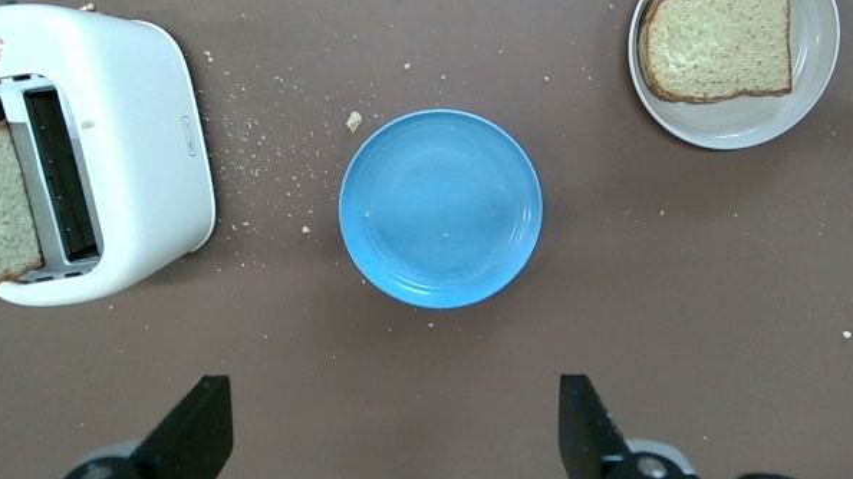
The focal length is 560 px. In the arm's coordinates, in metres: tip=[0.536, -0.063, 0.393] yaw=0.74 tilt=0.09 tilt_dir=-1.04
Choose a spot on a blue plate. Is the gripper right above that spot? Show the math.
Blue plate: at (438, 198)
Going straight down, the gripper lands at: (430, 169)
Gap right in the image ≈ 0.008 m
Gap up in the image ≈ -0.030 m
Image right, in the arm's axes = (cos(yaw), sin(yaw)) = (cos(0.74), sin(0.74)) = (0.738, 0.674)
Image up, in the arm's axes = (-sin(yaw), cos(yaw)) = (-0.674, 0.738)
Move = gap right × image right + gap up × image up = 0.008 × (0.738, 0.674) + (-0.030) × (-0.674, 0.738) = (0.026, -0.017) m
Target = tip + move = (0.536, -0.063) + (0.026, -0.017) = (0.562, -0.080) m
Distance to move = √(0.026² + (-0.017)²) = 0.031 m
Lined up (within 0.02 m)? 0.031 ≥ 0.02, so no
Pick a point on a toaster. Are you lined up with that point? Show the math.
Toaster: at (91, 91)
Going straight down, the gripper lands at: (430, 169)
Gap right in the image ≈ -0.235 m
Gap up in the image ≈ 0.085 m
Image right, in the arm's axes = (cos(yaw), sin(yaw)) = (cos(0.74), sin(0.74)) = (0.738, 0.674)
Image up, in the arm's axes = (-sin(yaw), cos(yaw)) = (-0.674, 0.738)
Move = gap right × image right + gap up × image up = -0.235 × (0.738, 0.674) + 0.085 × (-0.674, 0.738) = (-0.231, -0.096) m
Target = tip + move = (0.536, -0.063) + (-0.231, -0.096) = (0.305, -0.159) m
Distance to move = √((-0.231)² + (-0.096)²) = 0.250 m
Lined up (within 0.02 m)? 0.250 ≥ 0.02, so no
